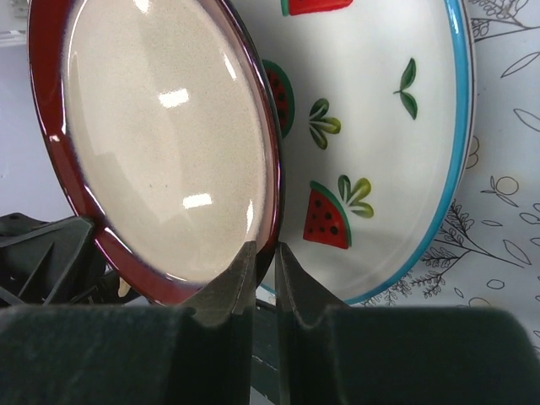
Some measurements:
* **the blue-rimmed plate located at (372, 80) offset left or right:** 4 cm right
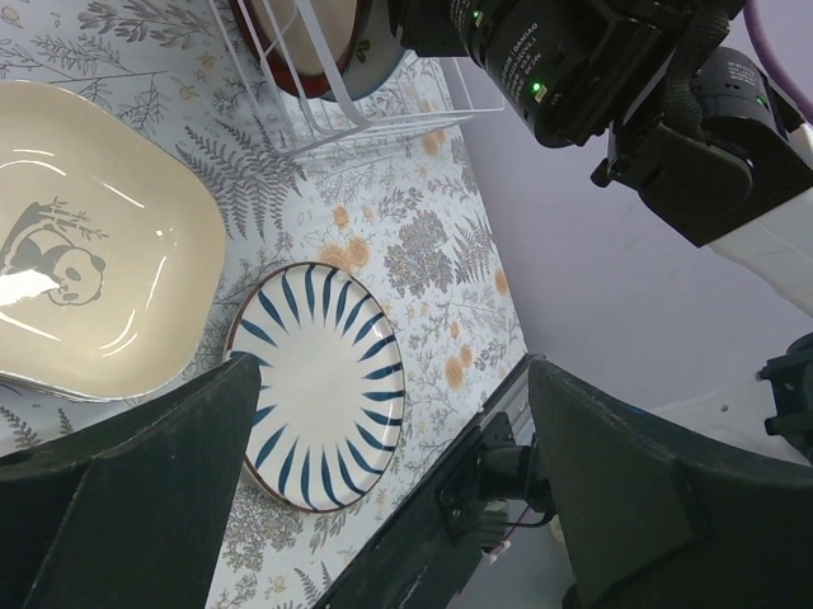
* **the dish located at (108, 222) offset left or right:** 17 cm left
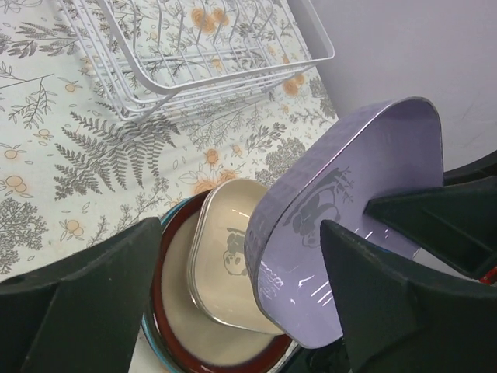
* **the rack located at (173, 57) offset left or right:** 9 cm left
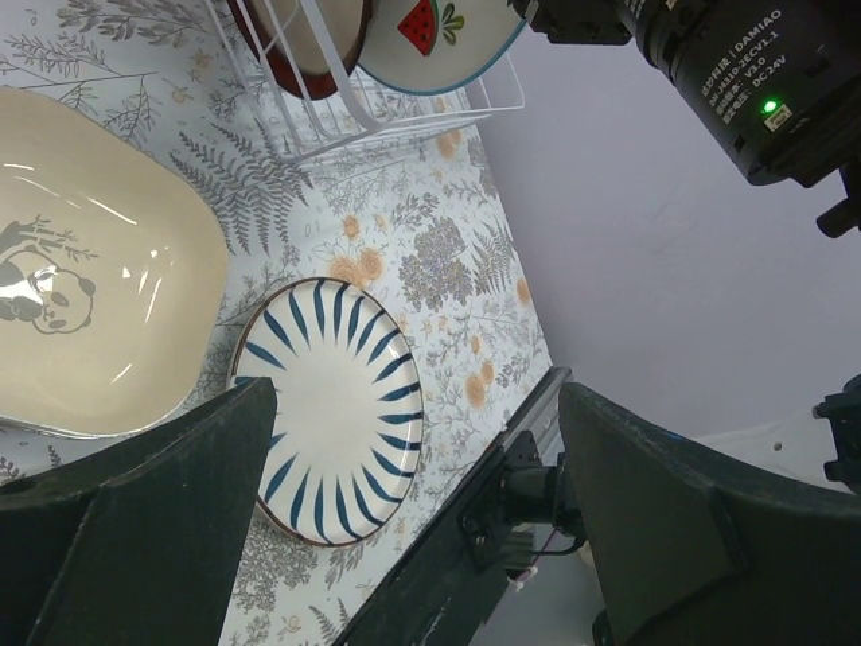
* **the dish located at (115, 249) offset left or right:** 16 cm left
